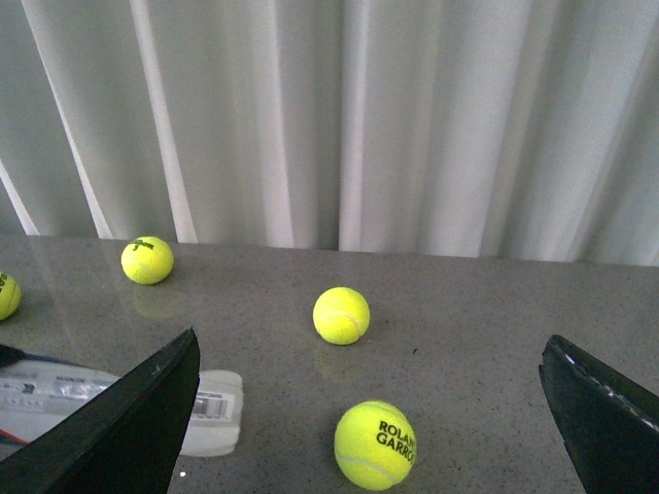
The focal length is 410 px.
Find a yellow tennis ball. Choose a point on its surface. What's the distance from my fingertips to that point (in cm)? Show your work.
Where the fingertips would meet: pixel (362, 344), depth: about 10.0 cm
Yellow tennis ball: pixel (374, 436), depth: about 31.8 cm
Forward = object depth - fingertip depth = 31.8 - 10.0 = 21.8 cm
Right of the fingertips: about 2.7 cm
Down from the fingertips: about 12.2 cm
Straight-line distance = sqrt(forward^2 + right^2 + down^2) = sqrt(21.8^2 + 2.7^2 + 12.2^2) = 25.1 cm
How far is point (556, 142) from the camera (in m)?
0.60
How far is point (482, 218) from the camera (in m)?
0.64
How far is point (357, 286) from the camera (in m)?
0.60
